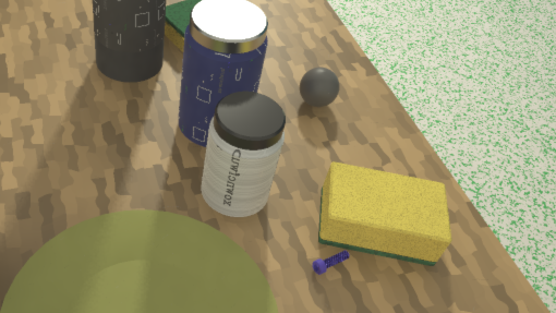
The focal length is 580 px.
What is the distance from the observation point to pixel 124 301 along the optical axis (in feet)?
1.450

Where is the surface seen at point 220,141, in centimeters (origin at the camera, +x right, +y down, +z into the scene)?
(-4.6, -1.2, 46.8)

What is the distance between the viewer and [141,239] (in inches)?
18.80

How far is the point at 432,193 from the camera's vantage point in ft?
1.762

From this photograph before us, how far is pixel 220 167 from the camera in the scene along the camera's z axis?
480 mm

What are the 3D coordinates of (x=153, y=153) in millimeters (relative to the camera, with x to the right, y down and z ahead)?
(-123, -4, 561)

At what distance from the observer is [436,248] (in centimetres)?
51.1

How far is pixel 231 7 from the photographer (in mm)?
521

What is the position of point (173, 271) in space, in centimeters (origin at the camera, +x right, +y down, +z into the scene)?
(-8.6, 9.4, 47.0)

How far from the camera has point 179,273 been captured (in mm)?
470

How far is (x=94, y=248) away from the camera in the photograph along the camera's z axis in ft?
1.516

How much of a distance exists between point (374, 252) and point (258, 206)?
4.29 inches

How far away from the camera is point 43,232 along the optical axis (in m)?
0.474
